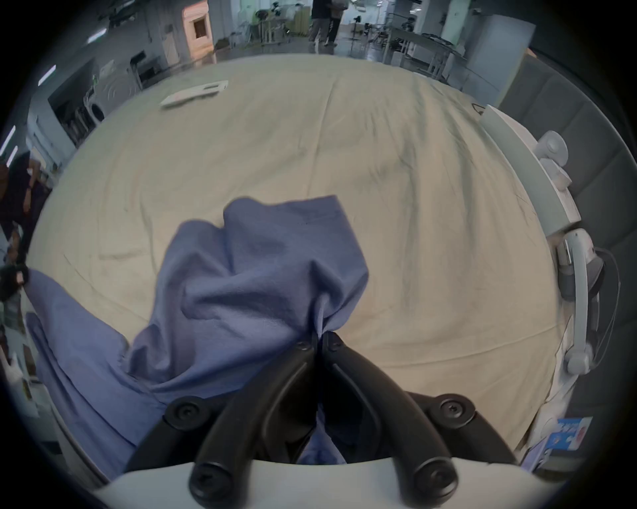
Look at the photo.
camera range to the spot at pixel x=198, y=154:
16.3 cm
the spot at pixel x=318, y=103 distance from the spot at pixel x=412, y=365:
30.7 cm
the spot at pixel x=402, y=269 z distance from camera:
12.6 cm
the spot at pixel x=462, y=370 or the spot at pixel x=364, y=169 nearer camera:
the spot at pixel x=462, y=370
